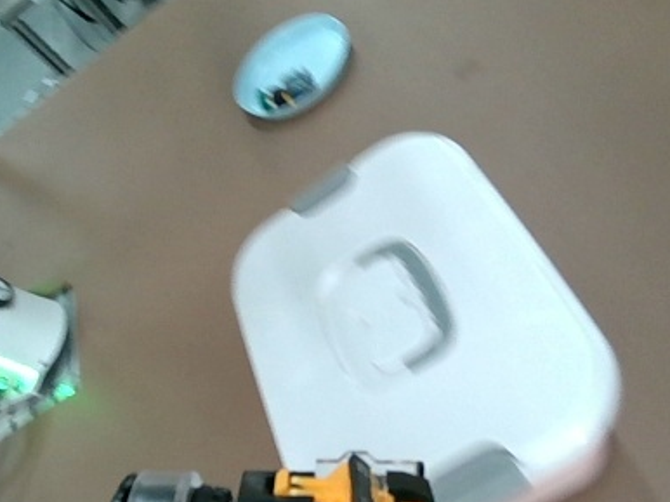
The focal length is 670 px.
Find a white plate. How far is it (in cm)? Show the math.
Location: (309, 44)
Edges: (248, 112), (339, 21)
Size in the image = √((339 − 248)² + (112 − 21)²) = 129 px
Real size ≈ 18.6 cm
Depth = focal length × real size ÷ size in the image = 670 × 18.6 ÷ 129 = 96.6 cm
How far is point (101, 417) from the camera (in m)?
0.85
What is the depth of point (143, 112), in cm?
115.1
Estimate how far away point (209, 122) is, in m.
1.04
